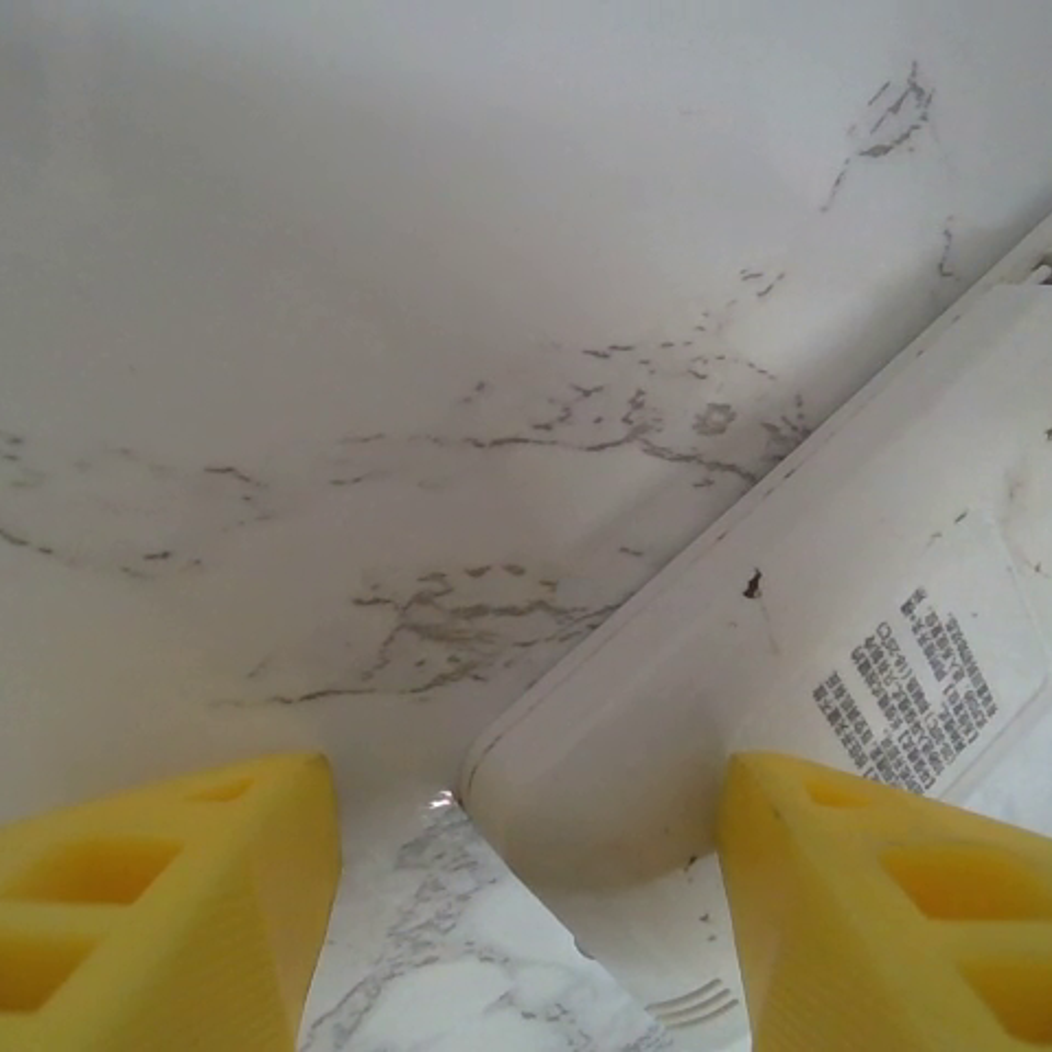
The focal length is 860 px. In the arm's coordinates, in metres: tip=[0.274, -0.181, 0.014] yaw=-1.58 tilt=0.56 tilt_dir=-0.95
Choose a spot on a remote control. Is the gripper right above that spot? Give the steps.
Remote control: at (785, 636)
Going straight down, the gripper lands at: (527, 789)
Error right in the picture: about 0.026 m
Error up in the picture: about 0.017 m
Picture right, in the arm's axes = (cos(yaw), sin(yaw)) = (cos(-1.58), sin(-1.58)) = (-0.009, -1.000)
Picture up, in the arm's axes = (-sin(yaw), cos(yaw)) = (1.000, -0.009)
Move = error right * picture right + error up * picture up = 0.026 * (-0.009, -1.000) + 0.017 * (1.000, -0.009) = (0.017, -0.026) m
Goal = tip + move = (0.274, -0.181) + (0.017, -0.026) = (0.291, -0.207) m
Length of the move = sqrt(0.017^2 + (-0.026)^2) = 0.031 m
Lined up (within 0.02 m)? 0.031 >= 0.02, so no
